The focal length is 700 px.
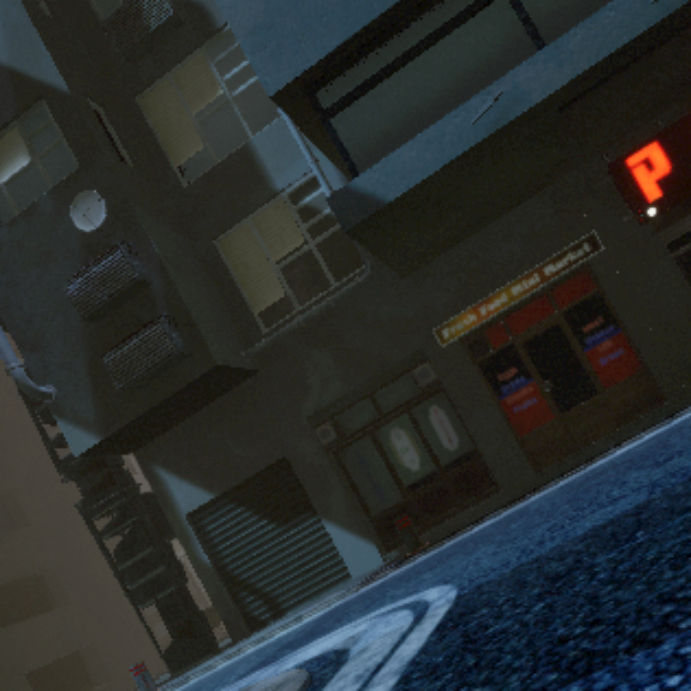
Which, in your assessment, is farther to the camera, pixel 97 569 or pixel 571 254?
pixel 97 569

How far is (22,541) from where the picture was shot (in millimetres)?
24259

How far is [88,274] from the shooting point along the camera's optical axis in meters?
11.8

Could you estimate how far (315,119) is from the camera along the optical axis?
35.1 feet

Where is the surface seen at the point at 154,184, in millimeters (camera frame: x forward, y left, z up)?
(13533, 3246, 2658)

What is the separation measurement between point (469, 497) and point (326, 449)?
2.63 meters

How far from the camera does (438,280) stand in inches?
468

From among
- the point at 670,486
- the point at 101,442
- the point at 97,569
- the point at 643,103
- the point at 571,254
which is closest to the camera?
the point at 670,486

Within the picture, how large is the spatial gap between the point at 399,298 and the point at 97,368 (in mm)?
5049

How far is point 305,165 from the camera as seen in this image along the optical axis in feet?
42.3

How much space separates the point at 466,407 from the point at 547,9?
5624 millimetres

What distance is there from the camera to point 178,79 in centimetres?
1395

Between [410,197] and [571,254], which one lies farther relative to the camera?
[571,254]

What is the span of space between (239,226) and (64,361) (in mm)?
3751

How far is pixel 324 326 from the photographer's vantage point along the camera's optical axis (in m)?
12.5

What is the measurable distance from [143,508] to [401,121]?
338 inches

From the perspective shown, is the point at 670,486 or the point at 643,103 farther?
the point at 643,103

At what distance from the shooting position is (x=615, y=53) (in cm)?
846

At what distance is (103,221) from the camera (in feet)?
40.2

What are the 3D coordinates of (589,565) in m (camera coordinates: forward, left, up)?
(2.65, -1.00, -0.90)

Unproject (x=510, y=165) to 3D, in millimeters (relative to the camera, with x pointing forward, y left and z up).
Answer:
(9909, -2311, 2382)

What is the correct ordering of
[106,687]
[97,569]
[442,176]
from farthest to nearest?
[97,569], [106,687], [442,176]

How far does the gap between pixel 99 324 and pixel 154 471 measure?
2902 millimetres
